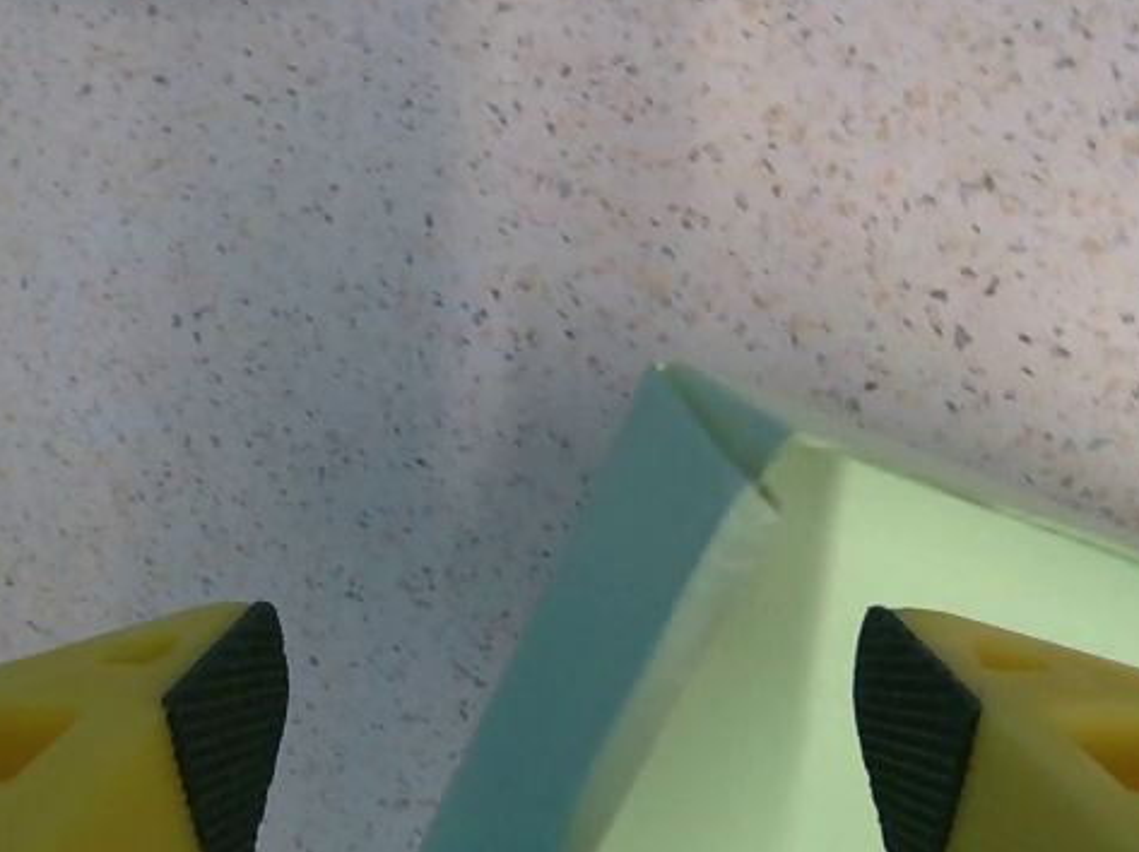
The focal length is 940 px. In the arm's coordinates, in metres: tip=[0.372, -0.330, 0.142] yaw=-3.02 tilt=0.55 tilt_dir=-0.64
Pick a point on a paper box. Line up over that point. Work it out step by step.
Paper box: pixel (656, 699)
Spot straight below the gripper: (626, 598)
Gap right in the picture ≈ 0.005 m
Gap up in the picture ≈ -0.008 m
Picture right, in the arm's axes = (cos(yaw), sin(yaw)) = (cos(-3.02), sin(-3.02)) = (-0.993, -0.121)
Picture up, in the arm's axes = (-sin(yaw), cos(yaw)) = (0.121, -0.993)
Move = gap right × picture right + gap up × picture up = 0.005 × (-0.993, -0.121) + (-0.008) × (0.121, -0.993) = (-0.006, 0.007) m
Target = tip + move = (0.372, -0.330) + (-0.006, 0.007) = (0.366, -0.323) m
Length of the move = √((-0.006)² + 0.007²) = 0.009 m
Lined up before the move (within 0.02 m)? 0.009 < 0.02, so yes
